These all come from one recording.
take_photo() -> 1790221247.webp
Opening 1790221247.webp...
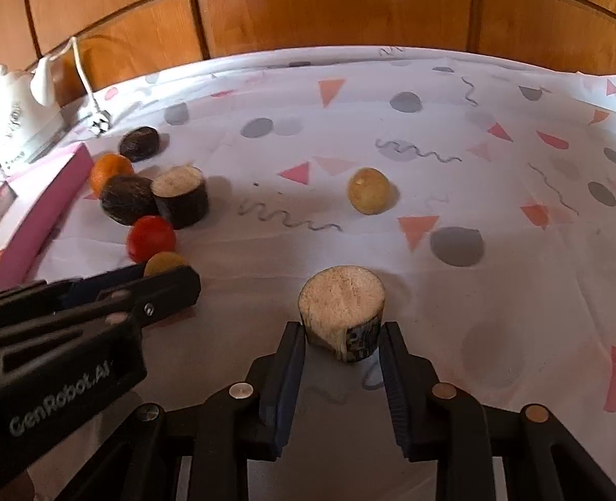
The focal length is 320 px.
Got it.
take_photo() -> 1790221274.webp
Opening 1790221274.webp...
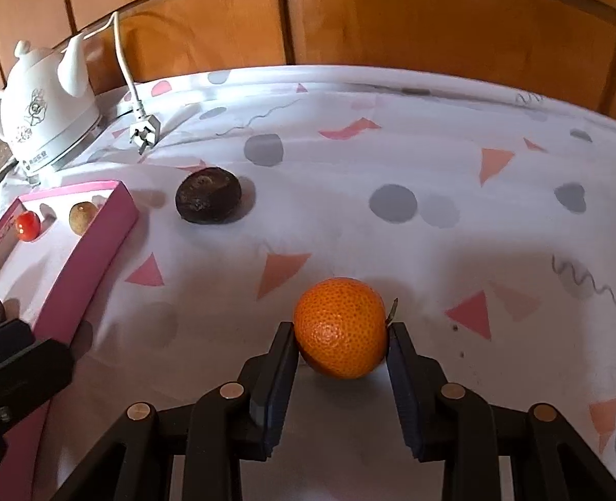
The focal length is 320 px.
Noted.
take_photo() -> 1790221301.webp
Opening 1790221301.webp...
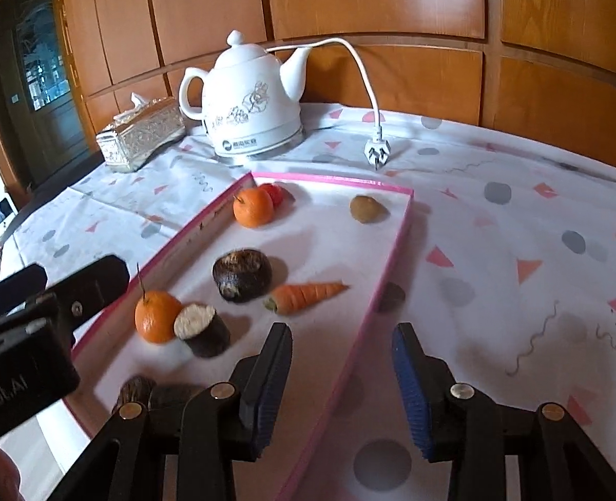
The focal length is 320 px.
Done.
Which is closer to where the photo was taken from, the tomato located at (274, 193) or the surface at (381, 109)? tomato located at (274, 193)
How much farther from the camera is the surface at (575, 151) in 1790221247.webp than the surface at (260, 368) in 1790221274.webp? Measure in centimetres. 11.6
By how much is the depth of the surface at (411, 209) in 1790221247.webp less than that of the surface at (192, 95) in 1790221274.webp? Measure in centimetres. 15.7
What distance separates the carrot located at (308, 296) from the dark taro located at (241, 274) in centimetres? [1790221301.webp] 5.3
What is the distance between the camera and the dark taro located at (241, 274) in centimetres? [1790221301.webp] 23.1
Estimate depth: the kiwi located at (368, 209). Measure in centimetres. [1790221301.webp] 27.8
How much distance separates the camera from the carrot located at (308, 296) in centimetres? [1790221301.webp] 21.9
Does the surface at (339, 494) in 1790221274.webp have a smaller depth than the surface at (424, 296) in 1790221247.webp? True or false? true
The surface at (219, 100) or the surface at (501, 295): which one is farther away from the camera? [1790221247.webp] surface at (219, 100)
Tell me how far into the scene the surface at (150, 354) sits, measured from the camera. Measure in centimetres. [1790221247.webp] 13.4
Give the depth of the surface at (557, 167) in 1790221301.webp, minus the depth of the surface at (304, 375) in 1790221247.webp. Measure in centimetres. 20.4
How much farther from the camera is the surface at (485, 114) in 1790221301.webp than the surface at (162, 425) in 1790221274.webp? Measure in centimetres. 31.8
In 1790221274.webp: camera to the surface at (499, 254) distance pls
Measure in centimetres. 16.0
